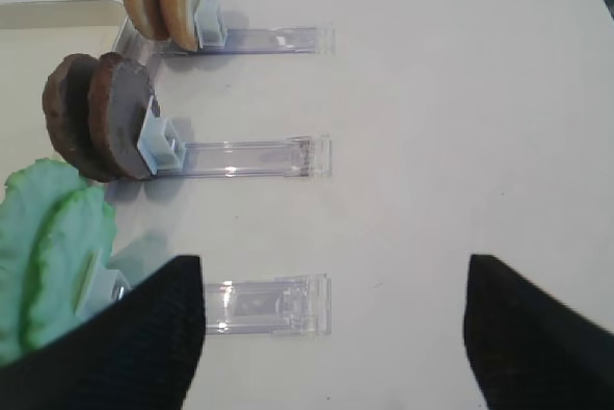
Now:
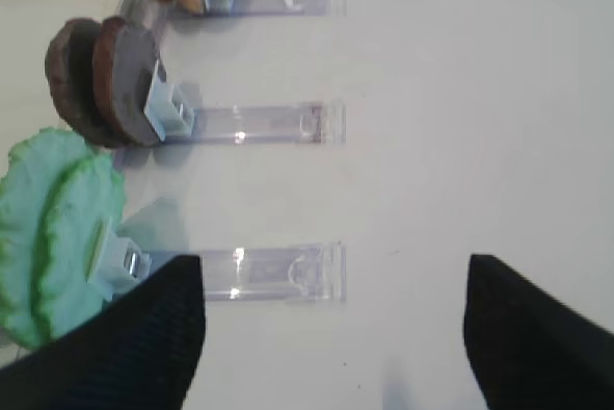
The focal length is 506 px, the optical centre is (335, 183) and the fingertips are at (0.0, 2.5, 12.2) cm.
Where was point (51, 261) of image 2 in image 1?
[41, 289]
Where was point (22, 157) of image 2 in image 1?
[18, 186]
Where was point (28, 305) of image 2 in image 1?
[17, 332]
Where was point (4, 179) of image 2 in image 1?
[1, 206]
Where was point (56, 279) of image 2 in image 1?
[45, 308]
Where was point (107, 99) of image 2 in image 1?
[101, 132]
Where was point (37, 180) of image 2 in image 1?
[31, 209]
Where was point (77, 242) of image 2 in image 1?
[67, 273]
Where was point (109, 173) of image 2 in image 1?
[101, 204]
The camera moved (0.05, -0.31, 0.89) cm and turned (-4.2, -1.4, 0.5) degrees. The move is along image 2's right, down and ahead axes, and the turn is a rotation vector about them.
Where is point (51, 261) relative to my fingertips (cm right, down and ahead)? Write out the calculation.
Same point in image 1: (41, 289)
Lens distortion: small
Corrected for the turn = (41, 289) rotated by (4.2, 1.4, -0.5) degrees = (62, 252)
Disparity in x = 62 - 51 = 11 px
Pixels from centre = 62 - 335 = -273 px
Depth = (focal length · move right - pixels from centre · move ahead) / disparity = (506 · 0.05 - (-273) · 0.89) / 11 = (25.3 - (-242.97)) / 11 = 268.27 / 11 = 24.4 cm
Right of the camera ≈ -13.5 cm
Down from the camera ≈ 3.7 cm
Offset = (right, down, depth) - fingertips = (-13.5, 3.7, 24.4) - (0.0, 2.5, 12.2) = (-13.5, 1.2, 12.2) cm
Is that point where the fingertips would close? no
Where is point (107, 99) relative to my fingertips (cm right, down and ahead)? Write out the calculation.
Same point in image 1: (101, 132)
Lens distortion: small
Corrected for the turn = (101, 132) rotated by (4.2, 1.4, -0.5) degrees = (113, 97)
Disparity in x = 113 - 107 = 6 px, too small to triangulate
Depth ≈ 31.7 cm
Right of the camera ≈ -14.1 cm
Down from the camera ≈ -5.2 cm
Offset = (right, down, depth) - fingertips = (-14.1, -5.2, 31.7) - (0.0, 2.5, 12.2) = (-14.1, -7.7, 19.5) cm
Is that point where the fingertips would close? no
